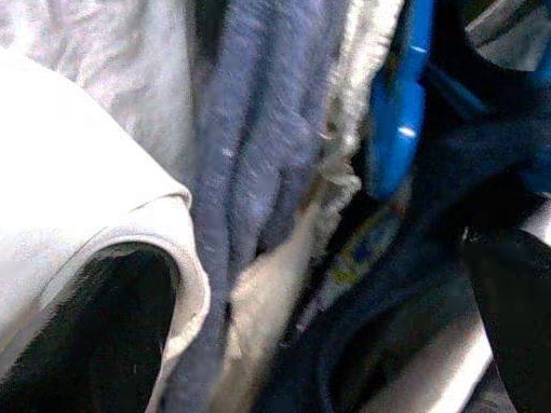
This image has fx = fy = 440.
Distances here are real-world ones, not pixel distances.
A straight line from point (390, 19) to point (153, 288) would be 122 mm long.
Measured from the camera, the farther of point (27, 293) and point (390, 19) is point (390, 19).
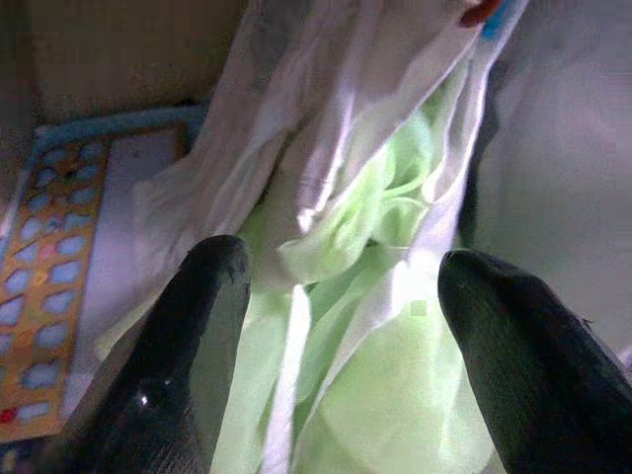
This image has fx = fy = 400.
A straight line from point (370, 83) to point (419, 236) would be 98 mm long.
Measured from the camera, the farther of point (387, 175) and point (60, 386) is point (60, 386).
